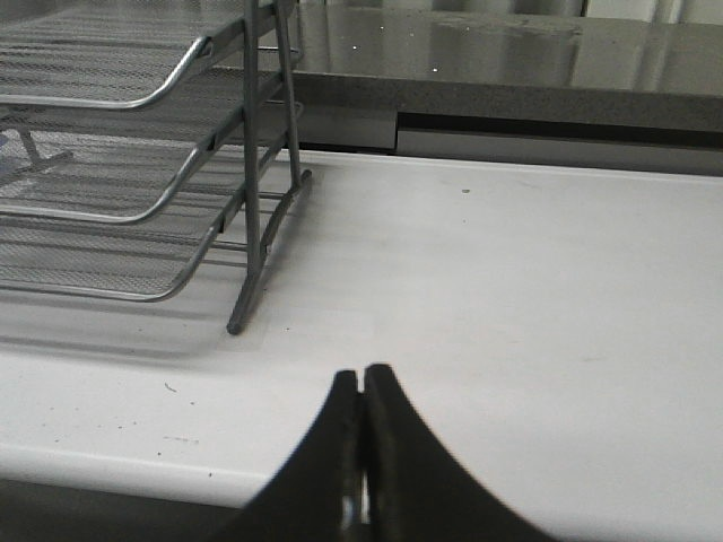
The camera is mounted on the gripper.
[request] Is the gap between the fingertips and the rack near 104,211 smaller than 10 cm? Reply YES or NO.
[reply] NO
